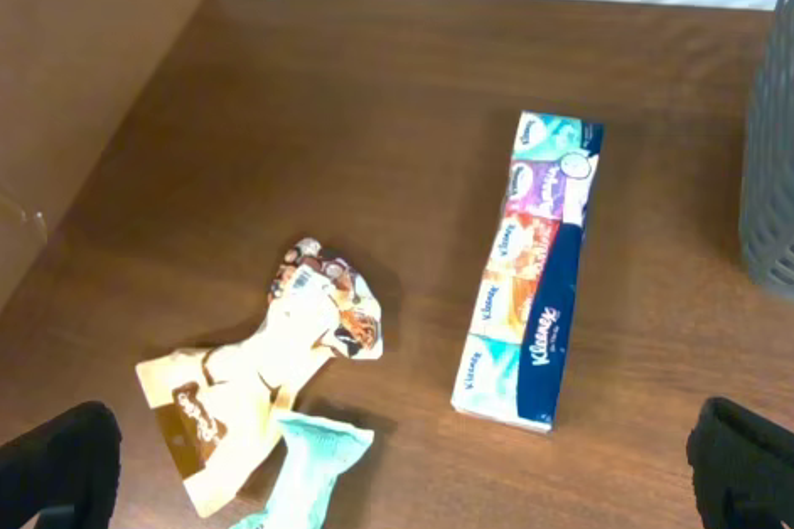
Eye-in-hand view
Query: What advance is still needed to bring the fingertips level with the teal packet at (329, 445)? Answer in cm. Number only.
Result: 24.2
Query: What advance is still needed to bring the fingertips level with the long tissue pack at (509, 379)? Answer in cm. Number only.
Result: 24.0
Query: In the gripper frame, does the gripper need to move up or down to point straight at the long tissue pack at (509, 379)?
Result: down
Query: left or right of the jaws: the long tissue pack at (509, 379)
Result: right
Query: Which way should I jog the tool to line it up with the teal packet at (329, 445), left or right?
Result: left
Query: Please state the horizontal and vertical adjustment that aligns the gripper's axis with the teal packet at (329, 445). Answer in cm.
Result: 7.6 left and 26.2 down
